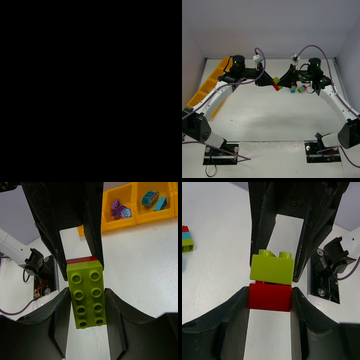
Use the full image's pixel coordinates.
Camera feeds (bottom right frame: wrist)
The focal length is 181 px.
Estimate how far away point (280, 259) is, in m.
0.129
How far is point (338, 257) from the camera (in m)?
0.496
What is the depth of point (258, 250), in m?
0.159
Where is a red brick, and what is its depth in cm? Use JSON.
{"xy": [269, 300], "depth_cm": 13.0}
